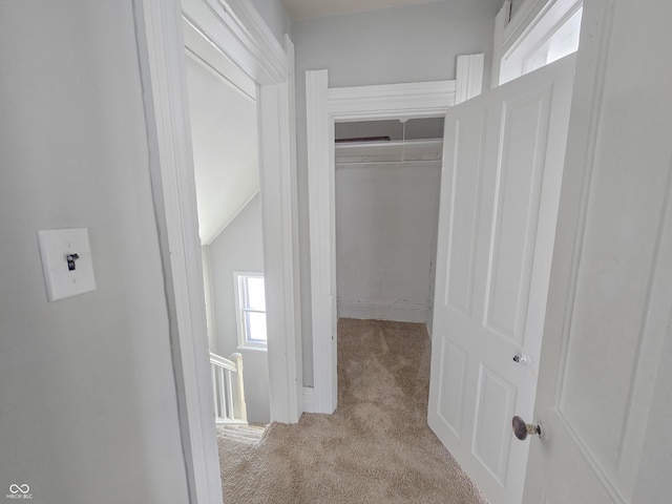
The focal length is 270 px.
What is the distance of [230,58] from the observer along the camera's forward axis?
3.79ft

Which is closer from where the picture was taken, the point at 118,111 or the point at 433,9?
the point at 118,111

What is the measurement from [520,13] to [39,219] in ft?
5.66

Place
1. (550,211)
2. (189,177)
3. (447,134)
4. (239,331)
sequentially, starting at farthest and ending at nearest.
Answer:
(239,331) → (447,134) → (550,211) → (189,177)

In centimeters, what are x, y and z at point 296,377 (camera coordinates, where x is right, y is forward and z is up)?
(-25, 174, -80)

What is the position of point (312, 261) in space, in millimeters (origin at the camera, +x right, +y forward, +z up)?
(-148, 1701, -62)

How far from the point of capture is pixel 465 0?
54.7 inches

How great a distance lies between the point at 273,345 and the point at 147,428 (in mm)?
1000

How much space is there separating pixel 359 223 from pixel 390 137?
1.06 metres

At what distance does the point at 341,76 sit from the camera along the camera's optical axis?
156 cm

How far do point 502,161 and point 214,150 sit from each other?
199cm

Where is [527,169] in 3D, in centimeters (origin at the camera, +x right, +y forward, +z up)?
(74, 105, 32)

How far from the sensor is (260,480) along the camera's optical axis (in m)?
1.42

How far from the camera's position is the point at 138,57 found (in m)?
0.63

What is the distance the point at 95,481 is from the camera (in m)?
0.57

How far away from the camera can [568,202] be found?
0.63 m

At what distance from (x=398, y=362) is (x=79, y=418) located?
2.40 metres

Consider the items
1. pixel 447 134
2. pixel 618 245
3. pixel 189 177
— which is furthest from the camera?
pixel 447 134

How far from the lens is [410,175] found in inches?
129

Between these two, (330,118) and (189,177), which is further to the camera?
(330,118)

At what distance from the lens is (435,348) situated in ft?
5.48

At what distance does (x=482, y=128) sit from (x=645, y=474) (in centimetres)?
125

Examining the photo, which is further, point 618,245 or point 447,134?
point 447,134
